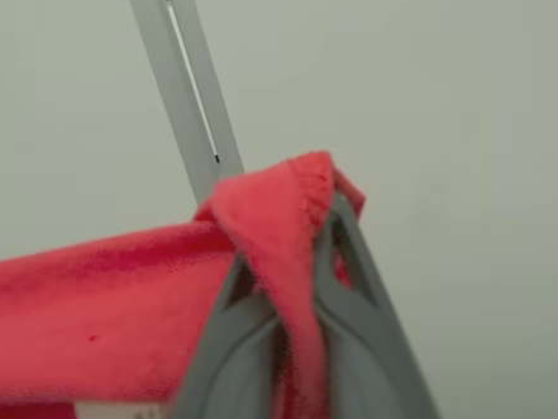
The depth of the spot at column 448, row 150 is 682 mm.
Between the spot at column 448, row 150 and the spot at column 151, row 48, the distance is 355 mm.
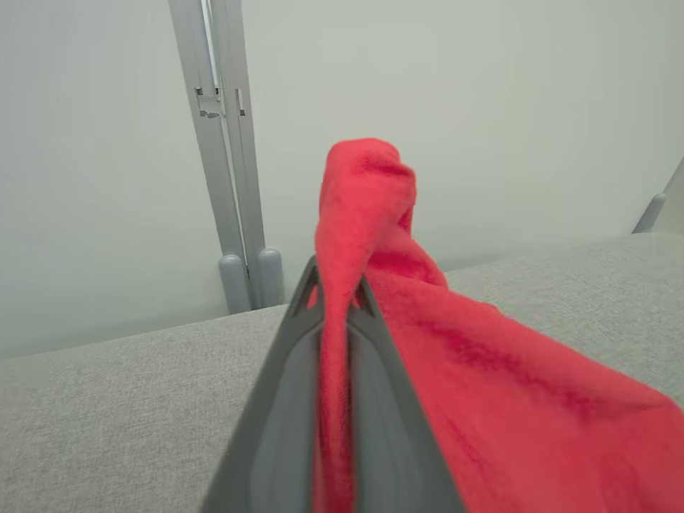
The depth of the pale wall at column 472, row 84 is 525 mm.
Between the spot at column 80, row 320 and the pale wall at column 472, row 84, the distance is 747 mm.
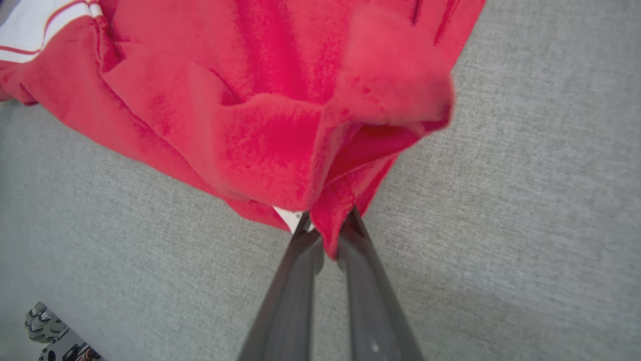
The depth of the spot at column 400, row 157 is 112 mm.
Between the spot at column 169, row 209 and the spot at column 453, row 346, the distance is 155 mm.
